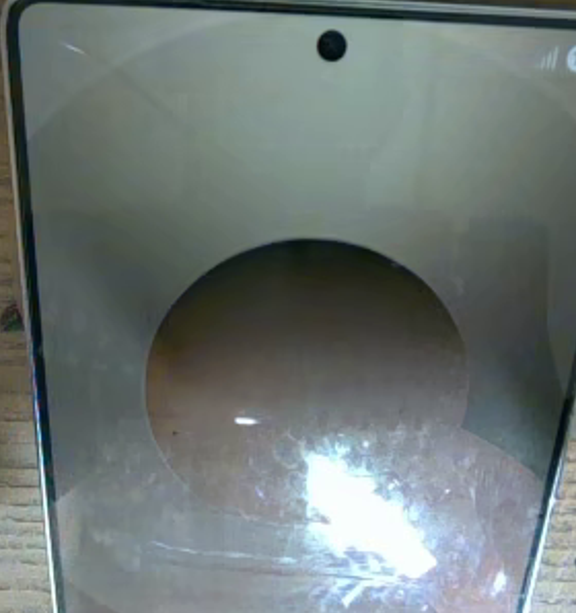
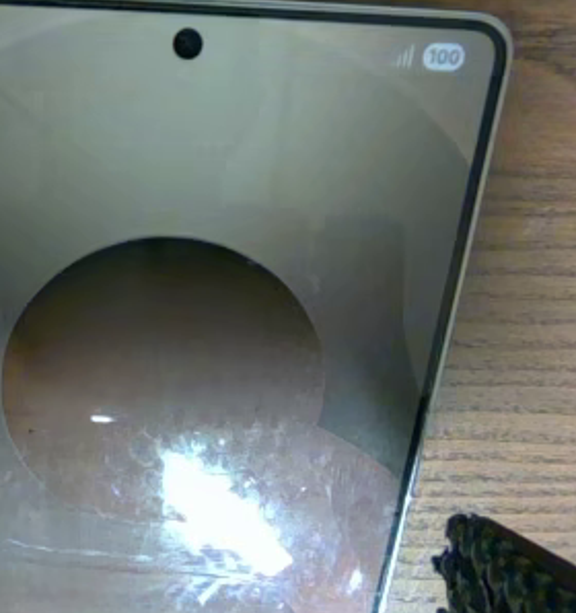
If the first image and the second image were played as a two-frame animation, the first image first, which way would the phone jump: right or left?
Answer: Left
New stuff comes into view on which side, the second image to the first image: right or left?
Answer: Left
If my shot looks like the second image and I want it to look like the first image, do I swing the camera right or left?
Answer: Left
